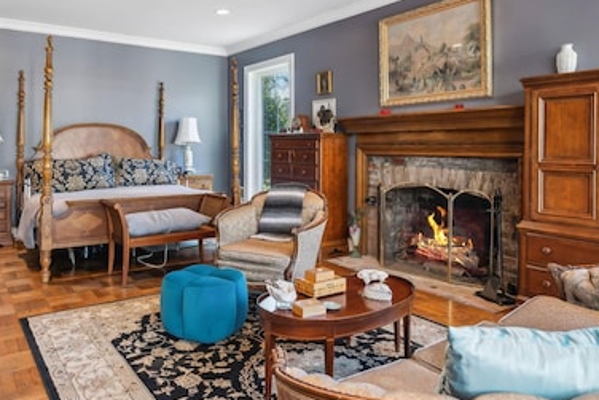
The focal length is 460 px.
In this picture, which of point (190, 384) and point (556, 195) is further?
point (556, 195)

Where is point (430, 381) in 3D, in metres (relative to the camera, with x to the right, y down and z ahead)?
(0.43, 0.60, 1.71)

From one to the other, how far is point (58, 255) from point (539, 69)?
491cm

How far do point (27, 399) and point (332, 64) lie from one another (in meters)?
4.42

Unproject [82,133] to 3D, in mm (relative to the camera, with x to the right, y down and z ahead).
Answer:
(-2923, -895, 5813)

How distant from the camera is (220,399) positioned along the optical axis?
2.27 metres

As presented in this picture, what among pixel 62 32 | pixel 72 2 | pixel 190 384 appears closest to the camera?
pixel 190 384

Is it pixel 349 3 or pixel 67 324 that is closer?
pixel 67 324

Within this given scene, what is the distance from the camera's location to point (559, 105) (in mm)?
3271

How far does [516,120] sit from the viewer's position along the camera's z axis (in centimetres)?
372

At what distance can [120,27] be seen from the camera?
18.4ft

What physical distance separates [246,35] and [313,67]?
4.45 ft

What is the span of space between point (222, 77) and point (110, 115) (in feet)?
6.29

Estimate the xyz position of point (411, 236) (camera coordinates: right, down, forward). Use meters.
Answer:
(1.12, 0.35, 5.01)

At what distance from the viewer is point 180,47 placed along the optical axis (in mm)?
6600

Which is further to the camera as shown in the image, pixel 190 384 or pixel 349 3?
pixel 349 3

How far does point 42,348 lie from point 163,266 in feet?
6.10

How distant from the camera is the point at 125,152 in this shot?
6212 mm

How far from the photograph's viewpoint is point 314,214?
3.77 m

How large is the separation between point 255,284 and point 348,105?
2.69m

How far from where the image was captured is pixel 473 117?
3956 millimetres

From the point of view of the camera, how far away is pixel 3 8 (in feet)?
15.2

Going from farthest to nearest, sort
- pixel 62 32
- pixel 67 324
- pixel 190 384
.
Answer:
1. pixel 62 32
2. pixel 67 324
3. pixel 190 384
